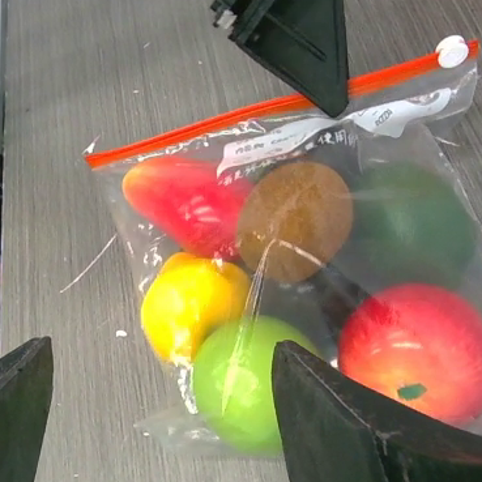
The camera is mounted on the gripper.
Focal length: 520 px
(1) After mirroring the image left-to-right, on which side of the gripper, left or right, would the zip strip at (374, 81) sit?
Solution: left
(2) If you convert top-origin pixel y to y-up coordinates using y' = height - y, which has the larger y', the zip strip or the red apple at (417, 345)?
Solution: the zip strip
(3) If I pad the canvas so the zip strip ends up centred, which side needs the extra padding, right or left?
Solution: right
